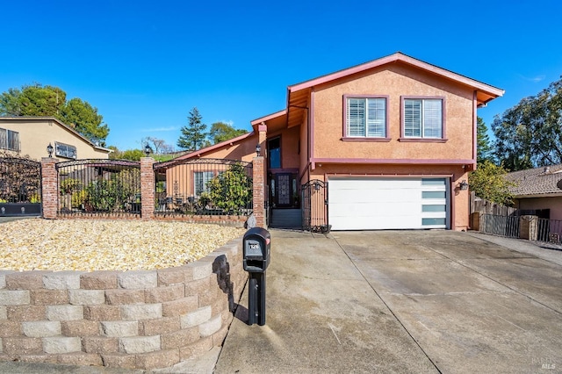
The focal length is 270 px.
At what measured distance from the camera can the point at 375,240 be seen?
901cm

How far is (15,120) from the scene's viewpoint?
18.0m

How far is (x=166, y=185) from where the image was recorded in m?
13.6

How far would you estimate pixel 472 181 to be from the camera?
13.4 metres

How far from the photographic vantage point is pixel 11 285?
2.84 metres

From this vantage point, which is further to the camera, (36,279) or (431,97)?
(431,97)

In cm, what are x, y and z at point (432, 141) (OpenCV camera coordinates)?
(603, -180, 1062)

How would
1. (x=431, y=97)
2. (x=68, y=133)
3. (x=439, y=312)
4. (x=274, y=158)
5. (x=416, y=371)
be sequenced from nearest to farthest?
(x=416, y=371) < (x=439, y=312) < (x=431, y=97) < (x=274, y=158) < (x=68, y=133)

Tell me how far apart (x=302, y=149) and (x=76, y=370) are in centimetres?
1165

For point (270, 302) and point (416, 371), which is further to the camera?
point (270, 302)

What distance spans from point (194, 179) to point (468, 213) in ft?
43.7

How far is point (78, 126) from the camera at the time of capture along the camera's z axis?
3878 centimetres

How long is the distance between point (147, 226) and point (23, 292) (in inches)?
160

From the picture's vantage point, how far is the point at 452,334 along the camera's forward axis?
11.4 feet

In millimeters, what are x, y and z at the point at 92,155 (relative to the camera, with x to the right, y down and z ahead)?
(-16738, -2770, 23719)

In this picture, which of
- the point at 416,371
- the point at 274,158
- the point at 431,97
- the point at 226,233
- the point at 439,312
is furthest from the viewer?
the point at 274,158

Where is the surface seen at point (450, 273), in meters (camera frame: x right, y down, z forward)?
(3.70, 1.89, 5.84)

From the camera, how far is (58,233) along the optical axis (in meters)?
5.52

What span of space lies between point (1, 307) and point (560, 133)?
39.4 metres

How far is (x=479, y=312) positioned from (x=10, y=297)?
608 centimetres

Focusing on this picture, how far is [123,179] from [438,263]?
1090 cm

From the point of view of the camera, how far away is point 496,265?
6.44 metres

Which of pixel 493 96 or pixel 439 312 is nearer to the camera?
pixel 439 312
